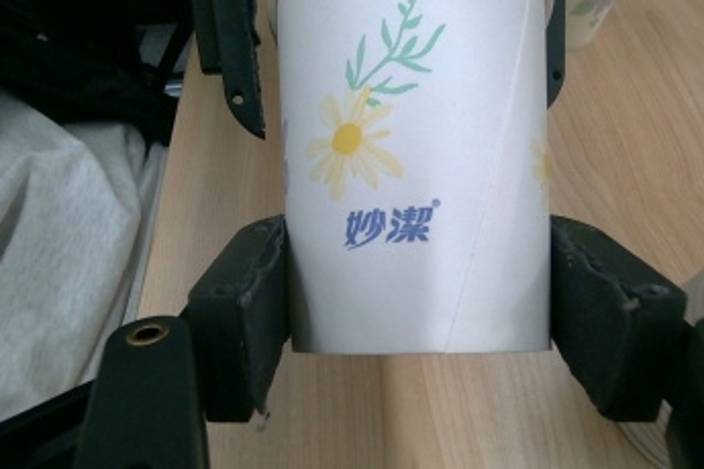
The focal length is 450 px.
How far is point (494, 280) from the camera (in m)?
0.079
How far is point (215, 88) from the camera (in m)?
0.303
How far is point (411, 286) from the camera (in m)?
0.077
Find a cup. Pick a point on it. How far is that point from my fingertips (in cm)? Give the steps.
Where the fingertips would meet: pixel (413, 249), depth ≈ 11.2 cm
Cup: pixel (417, 184), depth ≈ 7.7 cm
Forward = object depth - fingertip depth = 7.7 - 11.2 = -3.5 cm
Right of the fingertips ≈ -0.2 cm
Down from the fingertips ≈ -1.3 cm
Distance = √(forward² + right² + down²) = √((-3.5)² + (-0.2)² + (-1.3)²) = 3.7 cm
